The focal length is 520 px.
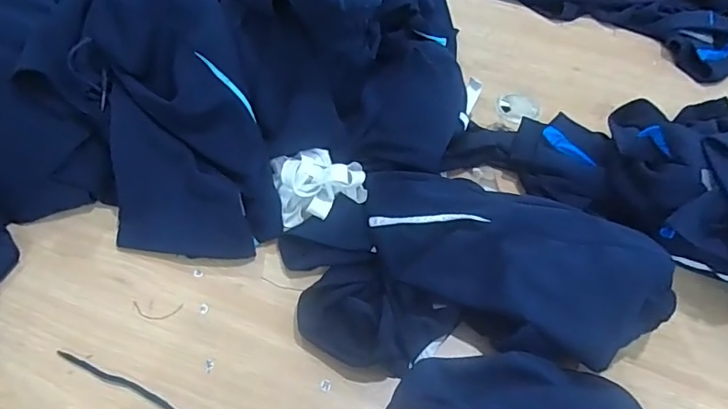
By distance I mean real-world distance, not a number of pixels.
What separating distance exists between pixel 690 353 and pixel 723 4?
64.5cm

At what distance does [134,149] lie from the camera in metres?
0.576

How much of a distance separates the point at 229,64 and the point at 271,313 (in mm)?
274

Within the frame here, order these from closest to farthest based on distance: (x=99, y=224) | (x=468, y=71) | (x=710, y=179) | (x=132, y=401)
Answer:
(x=132, y=401) < (x=710, y=179) < (x=99, y=224) < (x=468, y=71)

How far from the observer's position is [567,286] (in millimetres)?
494

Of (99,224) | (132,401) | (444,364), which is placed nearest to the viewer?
(444,364)

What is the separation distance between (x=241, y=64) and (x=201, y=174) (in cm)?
12.8

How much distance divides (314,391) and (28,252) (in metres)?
0.363

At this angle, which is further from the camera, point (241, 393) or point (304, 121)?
point (304, 121)

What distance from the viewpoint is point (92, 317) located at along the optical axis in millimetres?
535

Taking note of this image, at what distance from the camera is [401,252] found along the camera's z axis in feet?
1.807

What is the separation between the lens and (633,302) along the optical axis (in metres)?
0.486

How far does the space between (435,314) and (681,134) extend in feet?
1.107

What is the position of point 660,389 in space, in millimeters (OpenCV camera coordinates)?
(294, 183, 513)

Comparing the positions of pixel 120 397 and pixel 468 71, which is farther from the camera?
pixel 468 71

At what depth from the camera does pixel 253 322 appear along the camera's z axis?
0.544m

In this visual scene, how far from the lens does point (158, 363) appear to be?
51.2cm

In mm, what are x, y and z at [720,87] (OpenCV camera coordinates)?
(545, -178, 790)

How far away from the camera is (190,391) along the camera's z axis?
49.7 centimetres

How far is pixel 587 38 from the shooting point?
2.784 feet

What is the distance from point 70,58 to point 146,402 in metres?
0.380

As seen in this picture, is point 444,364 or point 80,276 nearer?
point 444,364

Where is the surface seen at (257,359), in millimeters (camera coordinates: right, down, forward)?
(-108, 157, 523)
